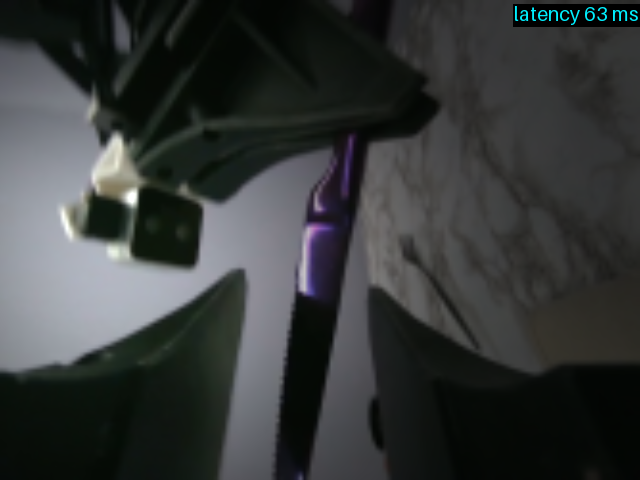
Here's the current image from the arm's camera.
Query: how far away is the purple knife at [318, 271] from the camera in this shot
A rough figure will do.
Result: about 125 mm
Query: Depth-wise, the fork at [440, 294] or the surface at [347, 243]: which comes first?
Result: the surface at [347, 243]
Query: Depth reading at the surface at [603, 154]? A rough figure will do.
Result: about 300 mm
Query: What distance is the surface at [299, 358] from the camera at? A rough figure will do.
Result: about 123 mm
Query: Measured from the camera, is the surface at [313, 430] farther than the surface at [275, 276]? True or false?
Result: false
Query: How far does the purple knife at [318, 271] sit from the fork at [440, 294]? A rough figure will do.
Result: about 423 mm
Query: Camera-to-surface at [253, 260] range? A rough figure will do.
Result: about 731 mm
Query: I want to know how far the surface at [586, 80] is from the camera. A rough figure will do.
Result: about 314 mm
